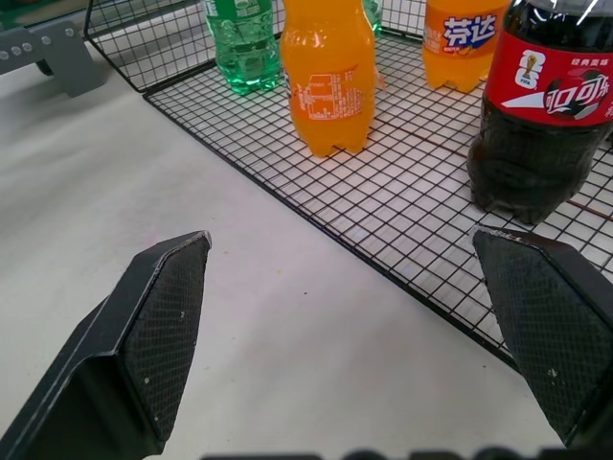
### Checking: how far is the spot at (455, 333) from my camera right now? A rough figure will do.
About 18cm.

### Give me the depth of the spot at (271, 147). A rough figure will do.
About 32cm.

### Tell me whether the spot at (96, 312) is closer to the camera than the spot at (47, 32).
Yes.

### need distance the spot at (455, 333) to the spot at (271, 147)
A rough figure will do.
About 21cm.

### Length of the straight line joining the spot at (317, 300) and the spot at (88, 192)? A rough figure will do.
About 22cm.

